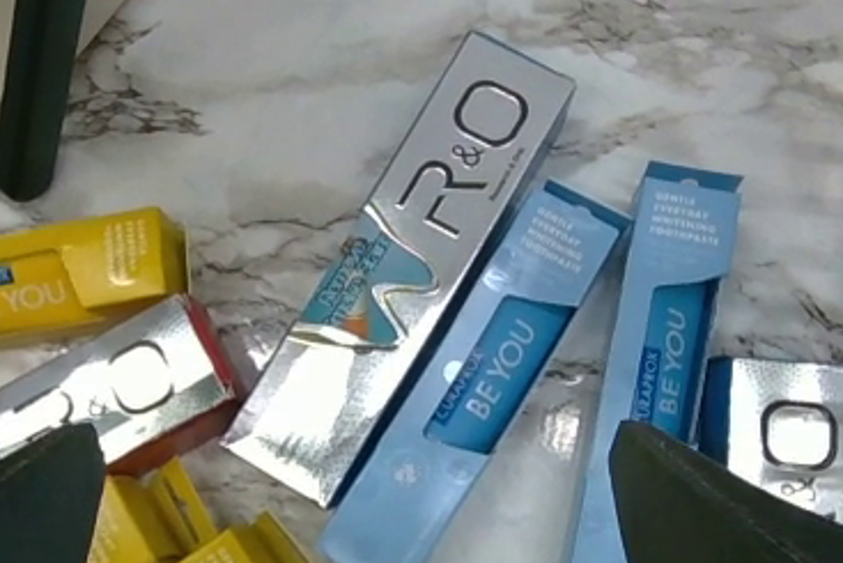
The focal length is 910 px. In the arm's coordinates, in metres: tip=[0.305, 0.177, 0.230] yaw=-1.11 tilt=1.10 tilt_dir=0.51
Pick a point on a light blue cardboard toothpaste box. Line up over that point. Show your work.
Light blue cardboard toothpaste box: pixel (410, 488)
Going straight down, the gripper lands at: (418, 494)
Error right in the image ≈ -0.004 m
Error up in the image ≈ 0.002 m
Image right, in the arm's axes = (cos(yaw), sin(yaw)) = (cos(-1.11), sin(-1.11)) = (0.445, -0.896)
Image up, in the arm's axes = (-sin(yaw), cos(yaw)) = (0.896, 0.445)
Move = error right × image right + error up × image up = -0.004 × (0.445, -0.896) + 0.002 × (0.896, 0.445) = (0.000, 0.004) m
New position = tip + move = (0.305, 0.177) + (0.000, 0.004) = (0.305, 0.181) m
Distance to move = √(0.000² + 0.004²) = 0.004 m
Lined up already (within 0.02 m)? 0.004 < 0.02, so yes
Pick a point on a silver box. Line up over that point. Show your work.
Silver box: pixel (485, 127)
Going straight down, the gripper lands at: (418, 494)
Error right in the image ≈ 0.029 m
Error up in the image ≈ 0.134 m
Image right, in the arm's axes = (cos(yaw), sin(yaw)) = (cos(-1.11), sin(-1.11)) = (0.445, -0.896)
Image up, in the arm's axes = (-sin(yaw), cos(yaw)) = (0.896, 0.445)
Move = error right × image right + error up × image up = 0.029 × (0.445, -0.896) + 0.134 × (0.896, 0.445) = (0.133, 0.034) m
New position = tip + move = (0.305, 0.177) + (0.133, 0.034) = (0.438, 0.211) m
Distance to move = √(0.133² + 0.034²) = 0.137 m
Lined up already (within 0.02 m)? 0.137 ≥ 0.02, so no
